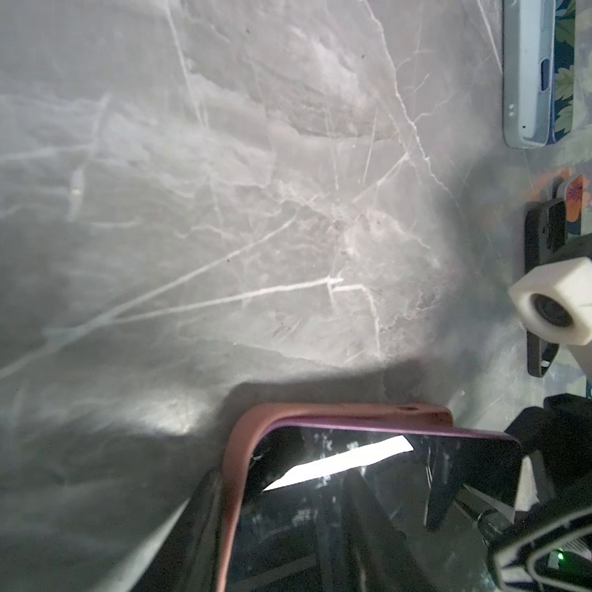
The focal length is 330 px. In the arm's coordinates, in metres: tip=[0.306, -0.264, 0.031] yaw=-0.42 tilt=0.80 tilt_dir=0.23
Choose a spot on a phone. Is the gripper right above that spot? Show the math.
Phone: at (375, 502)
Spot straight below the gripper: (242, 462)
Error right in the picture ~ 0.004 m
Error up in the picture ~ 0.009 m (measured in the arm's xy plane; from this camera angle, the point appears below the landing spot)
Picture right, in the arm's axes = (cos(yaw), sin(yaw)) = (cos(-0.42), sin(-0.42)) = (0.913, -0.408)
Picture up, in the arm's axes = (-sin(yaw), cos(yaw)) = (0.408, 0.913)
Move = error right * picture right + error up * picture up = 0.004 * (0.913, -0.408) + 0.009 * (0.408, 0.913) = (0.007, 0.007) m
Goal = tip + move = (0.306, -0.264) + (0.007, 0.007) = (0.313, -0.257) m
Distance to move = sqrt(0.007**2 + 0.007**2) = 0.010 m
Lined up (within 0.02 m)? 0.010 < 0.02, so yes
